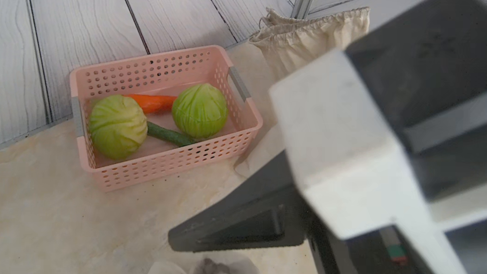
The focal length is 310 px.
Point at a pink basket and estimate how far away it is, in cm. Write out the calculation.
Location: (168, 72)
Edges: (155, 54), (176, 172)
Size in the image = √((176 − 155)² + (172 − 54)²) = 120 px
Physical size ≈ 21.0 cm
Depth = focal length × physical size / size in the image = 310 × 21.0 / 120 = 54.2 cm
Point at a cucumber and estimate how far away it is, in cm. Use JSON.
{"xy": [159, 132], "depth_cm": 54.0}
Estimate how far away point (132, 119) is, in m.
0.483
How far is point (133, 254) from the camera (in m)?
0.446
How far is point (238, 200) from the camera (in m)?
0.134
